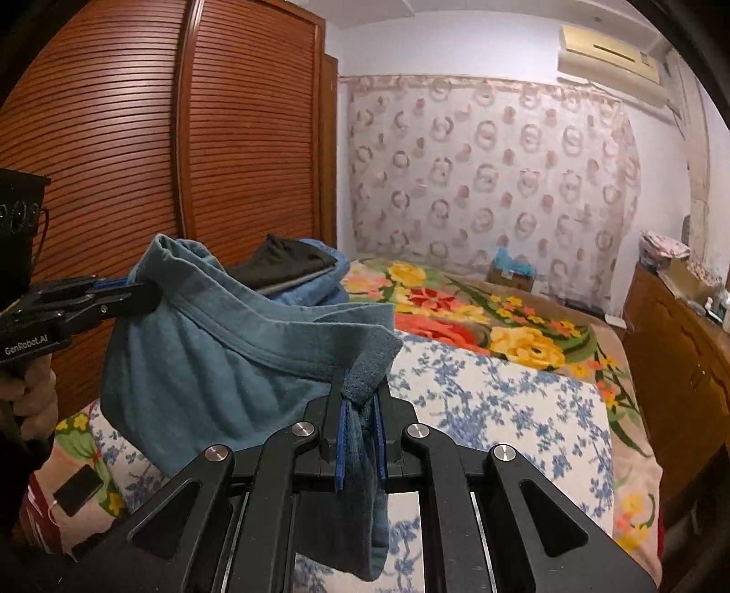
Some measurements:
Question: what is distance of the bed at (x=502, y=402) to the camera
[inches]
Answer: about 13.0 inches

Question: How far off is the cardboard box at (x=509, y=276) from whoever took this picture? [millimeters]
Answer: about 1674 millimeters

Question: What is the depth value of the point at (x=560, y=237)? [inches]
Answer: about 61.1 inches

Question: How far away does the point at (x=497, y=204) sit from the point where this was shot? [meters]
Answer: about 1.734 meters

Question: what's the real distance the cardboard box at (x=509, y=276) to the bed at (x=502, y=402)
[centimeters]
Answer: about 160.3 centimeters

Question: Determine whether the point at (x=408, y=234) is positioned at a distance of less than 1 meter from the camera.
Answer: no

